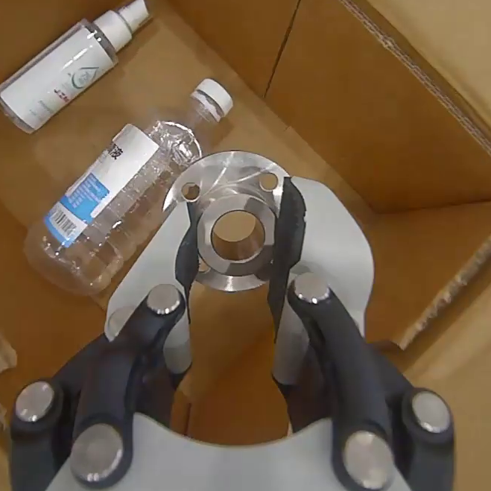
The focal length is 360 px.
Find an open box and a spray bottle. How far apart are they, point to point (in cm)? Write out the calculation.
Open box: pixel (373, 91), depth ≈ 17.8 cm
Spray bottle: pixel (60, 69), depth ≈ 26.5 cm
Gap across the image ≈ 20.9 cm
Depth gap = 26.5 - 17.8 = 8.7 cm
Straight-line distance = sqrt(gap across the image^2 + depth gap^2) = sqrt(20.9^2 + 8.7^2) = 22.6 cm
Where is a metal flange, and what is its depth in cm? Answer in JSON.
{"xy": [223, 173], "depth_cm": 12.5}
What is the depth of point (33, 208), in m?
0.29
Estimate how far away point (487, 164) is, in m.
0.15
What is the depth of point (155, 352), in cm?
7.8
